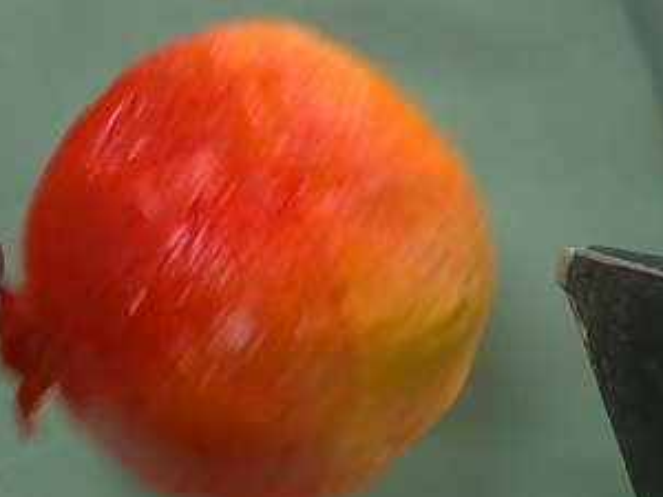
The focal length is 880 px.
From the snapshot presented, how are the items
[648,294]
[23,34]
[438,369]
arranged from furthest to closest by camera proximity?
[23,34] > [438,369] > [648,294]

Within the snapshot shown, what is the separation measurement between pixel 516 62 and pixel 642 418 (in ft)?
0.363

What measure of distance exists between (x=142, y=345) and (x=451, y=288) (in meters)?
0.040

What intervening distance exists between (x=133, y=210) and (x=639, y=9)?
13.9cm

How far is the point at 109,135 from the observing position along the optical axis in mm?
110

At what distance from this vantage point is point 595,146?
0.182m

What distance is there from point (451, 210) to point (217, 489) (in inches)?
1.85

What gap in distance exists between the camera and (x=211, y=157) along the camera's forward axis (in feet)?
0.347

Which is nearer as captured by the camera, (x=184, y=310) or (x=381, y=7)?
(x=184, y=310)

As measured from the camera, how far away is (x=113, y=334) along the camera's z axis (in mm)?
104

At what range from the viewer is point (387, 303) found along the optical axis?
0.109 meters

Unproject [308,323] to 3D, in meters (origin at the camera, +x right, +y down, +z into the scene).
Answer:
(-0.003, 0.009, 0.104)

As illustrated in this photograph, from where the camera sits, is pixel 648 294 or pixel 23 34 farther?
pixel 23 34

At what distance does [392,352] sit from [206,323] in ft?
0.078

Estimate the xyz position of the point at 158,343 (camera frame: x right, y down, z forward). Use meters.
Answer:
(-0.020, 0.011, 0.102)

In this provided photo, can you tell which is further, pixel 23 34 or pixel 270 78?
pixel 23 34

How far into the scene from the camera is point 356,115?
114 mm

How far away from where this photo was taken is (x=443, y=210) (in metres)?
0.116

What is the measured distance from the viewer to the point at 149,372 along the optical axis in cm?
10.3

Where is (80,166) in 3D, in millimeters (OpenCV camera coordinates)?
(-32, -10, 109)

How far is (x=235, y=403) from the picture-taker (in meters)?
0.104

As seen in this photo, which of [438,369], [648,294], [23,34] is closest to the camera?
[648,294]
